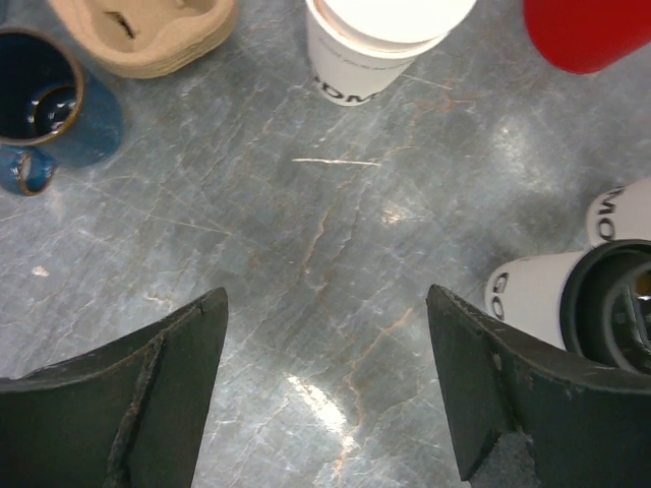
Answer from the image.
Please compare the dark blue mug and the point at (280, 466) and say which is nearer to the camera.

dark blue mug

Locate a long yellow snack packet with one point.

not in frame

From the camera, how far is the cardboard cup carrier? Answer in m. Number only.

0.277

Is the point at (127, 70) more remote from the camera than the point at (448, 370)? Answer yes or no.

yes

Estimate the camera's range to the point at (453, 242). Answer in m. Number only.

0.329

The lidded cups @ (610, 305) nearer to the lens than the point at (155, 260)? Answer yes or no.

yes

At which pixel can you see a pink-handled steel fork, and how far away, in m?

no pink-handled steel fork visible

